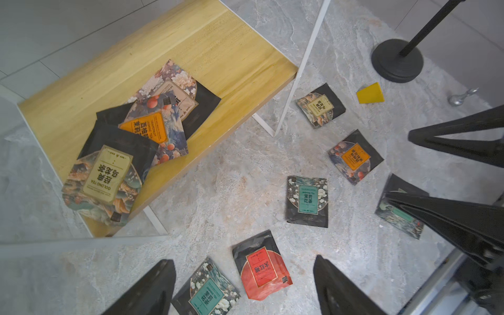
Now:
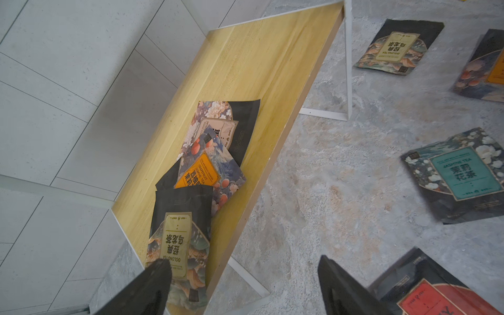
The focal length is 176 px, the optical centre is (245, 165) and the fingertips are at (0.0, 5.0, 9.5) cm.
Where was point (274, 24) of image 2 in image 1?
[256, 41]
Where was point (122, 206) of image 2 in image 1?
[37, 110]
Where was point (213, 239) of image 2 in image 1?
[145, 183]
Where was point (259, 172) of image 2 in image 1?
[199, 151]
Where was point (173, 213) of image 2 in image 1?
[112, 148]
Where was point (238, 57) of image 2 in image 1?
[219, 45]
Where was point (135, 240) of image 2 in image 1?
[53, 153]
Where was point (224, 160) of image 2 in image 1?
[176, 128]
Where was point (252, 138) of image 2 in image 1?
[204, 124]
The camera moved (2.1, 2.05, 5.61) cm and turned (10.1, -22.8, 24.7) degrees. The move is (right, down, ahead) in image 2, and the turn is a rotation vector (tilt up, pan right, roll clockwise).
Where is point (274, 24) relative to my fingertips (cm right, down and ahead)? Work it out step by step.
Same point in image 1: (256, 41)
Lens distortion: small
Corrected for the turn = (256, 41) rotated by (-10.1, 22.8, -24.7) degrees = (278, 70)
Parallax in y = 70 - 24 = 46 px
Pixels from centre = 70 - 165 = -95 px
Depth = (focal length * move down - pixels from centre * move ahead) / parallax = (176 * 2.05 - (-95) * 5.61) / 46 = (360.8 - (-532.95)) / 46 = 893.75 / 46 = 19.4 cm
Right of the camera: about 3.3 cm
Down from the camera: about -14.6 cm
Offset = (right, down, depth) - fingertips = (3.3, -14.6, 19.4) - (0.0, 5.0, 9.5) = (3.3, -19.6, 9.9) cm
Would closing now pinch that exact spot? no
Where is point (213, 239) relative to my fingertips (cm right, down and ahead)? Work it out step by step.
Same point in image 1: (145, 183)
Lens distortion: small
Corrected for the turn = (145, 183) rotated by (-10.1, 22.8, -24.7) degrees = (241, 234)
Parallax in x = 241 - 213 = 28 px
Pixels from centre = 241 - 245 = -4 px
Depth = (focal length * move right - pixels from centre * move ahead) / parallax = (176 * 2.1 - (-4) * 5.61) / 28 = (369.6 - (-22.44)) / 28 = 392.04 / 28 = 14.0 cm
Right of the camera: about -2.5 cm
Down from the camera: about 5.5 cm
Offset = (right, down, depth) - fingertips = (-2.5, 5.5, 14.0) - (0.0, 5.0, 9.5) = (-2.5, 0.5, 4.5) cm
Would closing now pinch that exact spot? no
